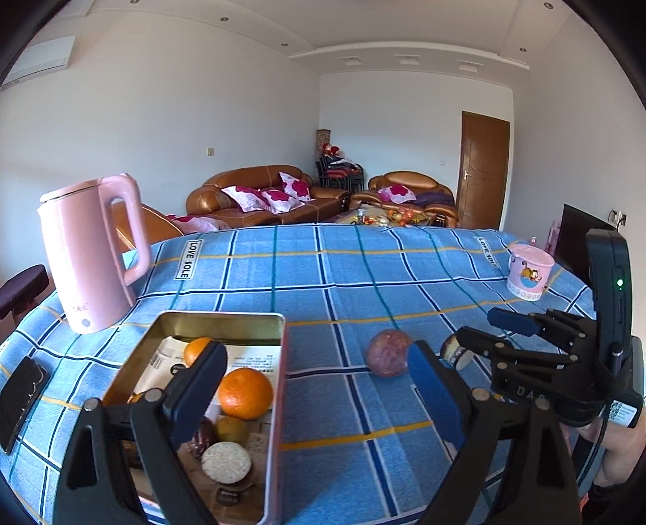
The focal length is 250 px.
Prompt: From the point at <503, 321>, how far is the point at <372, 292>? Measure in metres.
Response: approx. 0.20 m

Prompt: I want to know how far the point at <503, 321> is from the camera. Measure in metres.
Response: approx. 0.18 m

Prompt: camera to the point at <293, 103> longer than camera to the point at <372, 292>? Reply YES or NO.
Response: YES

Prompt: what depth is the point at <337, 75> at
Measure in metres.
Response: approx. 3.43 m

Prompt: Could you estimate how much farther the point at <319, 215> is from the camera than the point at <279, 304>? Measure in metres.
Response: approx. 2.43 m

